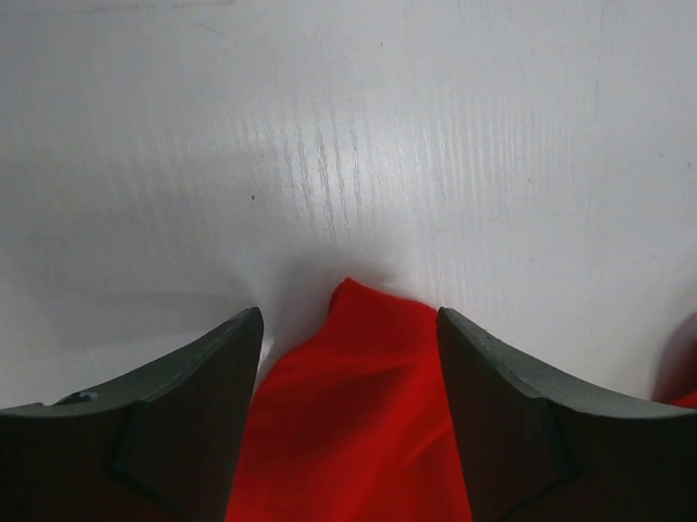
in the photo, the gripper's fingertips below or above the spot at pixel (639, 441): above
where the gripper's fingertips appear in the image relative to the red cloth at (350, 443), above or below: above
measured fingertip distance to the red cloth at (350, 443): 0.050 m
